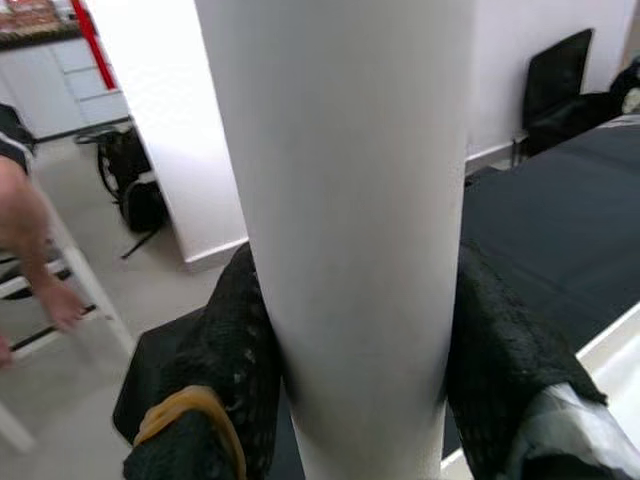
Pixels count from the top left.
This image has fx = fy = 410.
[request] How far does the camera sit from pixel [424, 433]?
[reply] About 7.6cm
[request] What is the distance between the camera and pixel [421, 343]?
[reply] About 6.3cm
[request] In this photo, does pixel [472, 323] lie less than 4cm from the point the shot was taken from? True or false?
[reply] False
